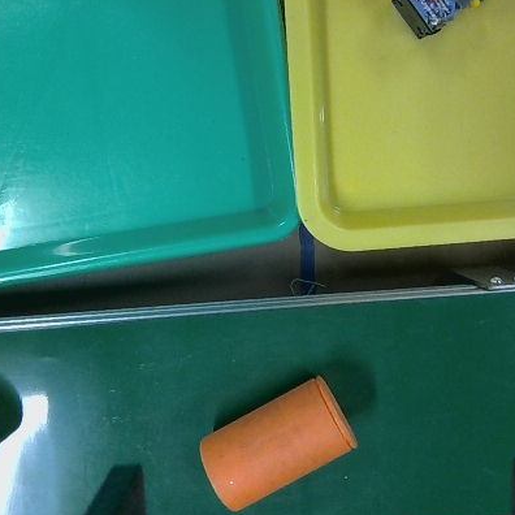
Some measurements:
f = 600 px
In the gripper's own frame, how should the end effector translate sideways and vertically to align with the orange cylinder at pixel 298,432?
left 2 millimetres and down 57 millimetres

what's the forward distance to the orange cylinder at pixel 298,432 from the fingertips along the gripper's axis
approx. 177 millimetres

